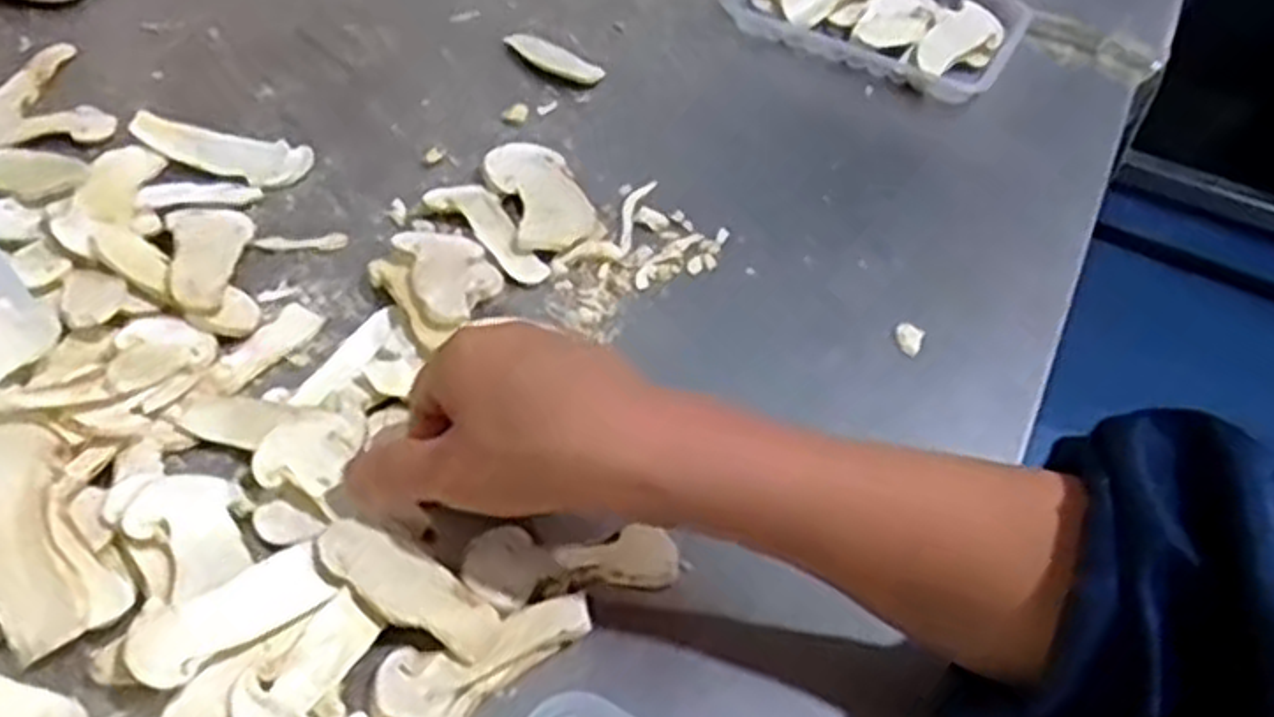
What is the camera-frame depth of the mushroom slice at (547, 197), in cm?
57.7
